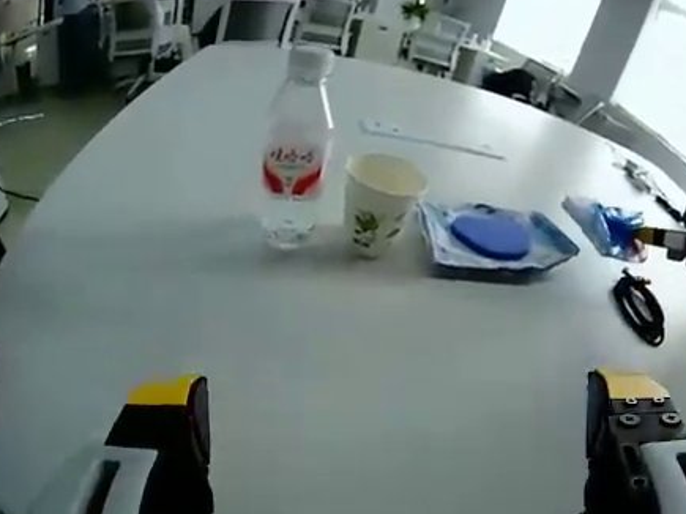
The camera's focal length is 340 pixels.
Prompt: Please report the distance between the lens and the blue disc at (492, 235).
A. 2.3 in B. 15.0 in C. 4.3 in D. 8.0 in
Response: B

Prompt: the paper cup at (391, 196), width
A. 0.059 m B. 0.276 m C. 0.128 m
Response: A

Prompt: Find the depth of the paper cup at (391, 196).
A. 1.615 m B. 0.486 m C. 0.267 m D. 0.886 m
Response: C

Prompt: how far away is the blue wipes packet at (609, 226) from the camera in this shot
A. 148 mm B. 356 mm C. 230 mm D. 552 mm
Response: B

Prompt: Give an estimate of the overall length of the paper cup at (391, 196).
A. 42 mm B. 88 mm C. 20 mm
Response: B

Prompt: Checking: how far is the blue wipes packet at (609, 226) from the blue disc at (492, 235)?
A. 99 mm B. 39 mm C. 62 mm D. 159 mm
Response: D

